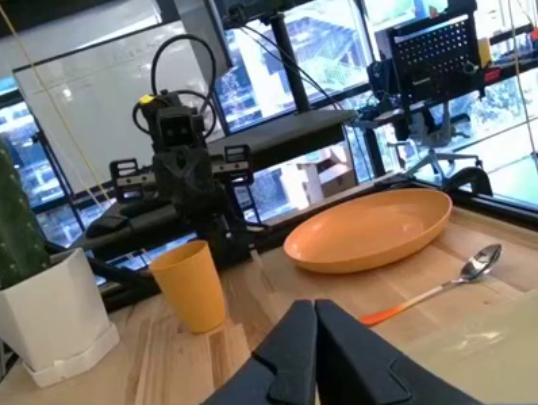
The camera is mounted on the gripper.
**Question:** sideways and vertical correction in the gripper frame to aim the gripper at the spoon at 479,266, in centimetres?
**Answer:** Aligning the claw with the spoon at 479,266 in the gripper's frame takes 21.2 cm to the right and 13.9 cm down.

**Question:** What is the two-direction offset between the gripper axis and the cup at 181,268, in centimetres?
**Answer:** The in-plane displacement from the gripper axis to the cup at 181,268 amounts to 12.7 cm to the left and 16.0 cm down.

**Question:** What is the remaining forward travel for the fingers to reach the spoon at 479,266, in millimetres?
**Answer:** Ignoring sideways offset, the spoon at 479,266 is ahead of the fingertips along the approach axis by 346 mm.

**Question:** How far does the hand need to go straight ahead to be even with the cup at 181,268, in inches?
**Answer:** Only counting the approach direction, the cup at 181,268 is forward of the fingertip plane by 15.2 in.

